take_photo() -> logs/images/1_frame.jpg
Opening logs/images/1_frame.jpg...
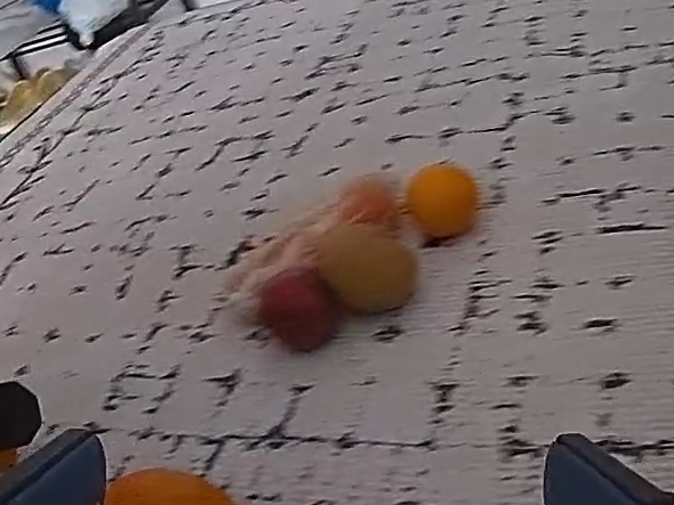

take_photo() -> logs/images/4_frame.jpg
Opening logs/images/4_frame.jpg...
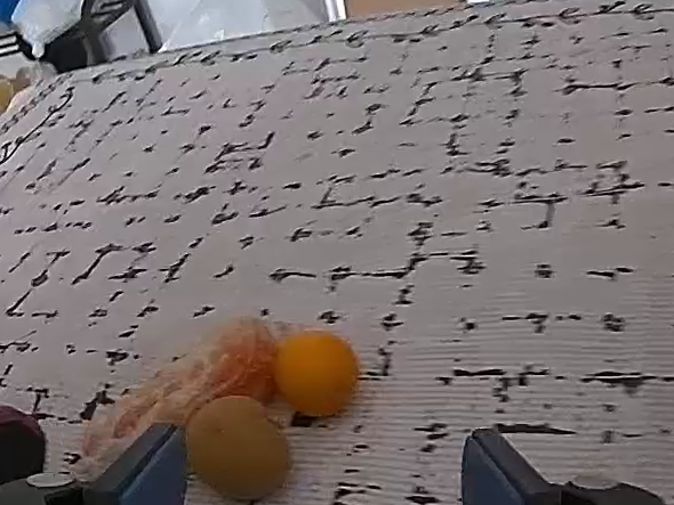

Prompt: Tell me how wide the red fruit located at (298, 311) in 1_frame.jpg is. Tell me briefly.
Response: Something like 25 millimeters.

